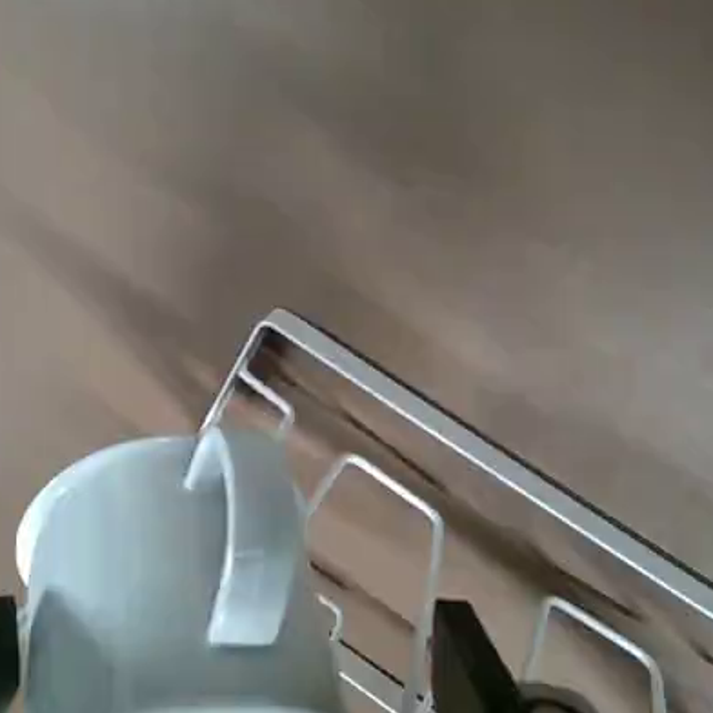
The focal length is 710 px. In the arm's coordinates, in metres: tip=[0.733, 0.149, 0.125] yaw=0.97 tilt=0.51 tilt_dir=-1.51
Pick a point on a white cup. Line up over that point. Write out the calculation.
White cup: at (184, 633)
Spot straight below the gripper: (229, 609)
Gap right in the image: about 0.007 m, ignoring height (the point only appears left of the landing spot because of the viewpoint)
Gap up in the image: about 0.020 m, ignoring height (the point only appears below the landing spot because of the viewpoint)
Image right, in the arm's axes = (cos(yaw), sin(yaw)) = (cos(0.97), sin(0.97)) = (0.565, 0.825)
Image up, in the arm's axes = (-sin(yaw), cos(yaw)) = (-0.825, 0.565)
Move = gap right * image right + gap up * image up = 0.007 * (0.565, 0.825) + 0.020 * (-0.825, 0.565) = (-0.013, 0.017) m
Goal = tip + move = (0.733, 0.149) + (-0.013, 0.017) = (0.720, 0.166) m
Length of the move = sqrt((-0.013)^2 + 0.017^2) = 0.021 m
Lined up before the move (within 0.02 m)? 0.021 >= 0.02, so no
